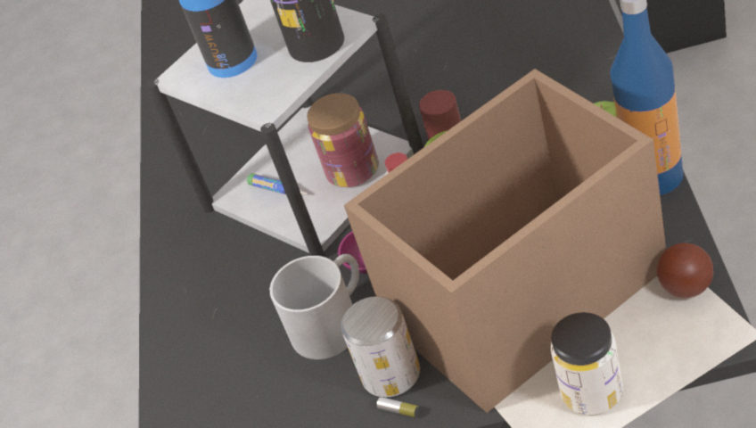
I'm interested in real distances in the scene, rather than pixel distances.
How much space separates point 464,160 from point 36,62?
2418 millimetres

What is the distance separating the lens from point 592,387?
147.9cm

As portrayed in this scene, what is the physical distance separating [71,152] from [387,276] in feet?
6.69

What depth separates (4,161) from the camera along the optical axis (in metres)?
3.46

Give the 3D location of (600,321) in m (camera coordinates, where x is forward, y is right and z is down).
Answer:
(1.475, 0.248, 0.120)

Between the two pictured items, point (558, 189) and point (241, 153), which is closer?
point (558, 189)

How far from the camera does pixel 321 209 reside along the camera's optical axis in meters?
1.84

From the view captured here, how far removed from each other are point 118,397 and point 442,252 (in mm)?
1343

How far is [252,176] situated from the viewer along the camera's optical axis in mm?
1901

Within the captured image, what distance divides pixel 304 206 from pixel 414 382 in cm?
28.2

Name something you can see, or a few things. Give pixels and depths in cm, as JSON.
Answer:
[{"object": "bottle", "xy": [648, 92], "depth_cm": 160.9}]

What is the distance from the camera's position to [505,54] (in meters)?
2.00

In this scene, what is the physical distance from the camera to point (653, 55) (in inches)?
62.75

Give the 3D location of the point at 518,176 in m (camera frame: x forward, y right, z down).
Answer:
(1.689, 0.179, -0.047)

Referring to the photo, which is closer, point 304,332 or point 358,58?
point 304,332

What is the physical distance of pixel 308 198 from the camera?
186.7cm

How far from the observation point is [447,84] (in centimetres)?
198.9

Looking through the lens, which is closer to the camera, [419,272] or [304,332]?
[419,272]
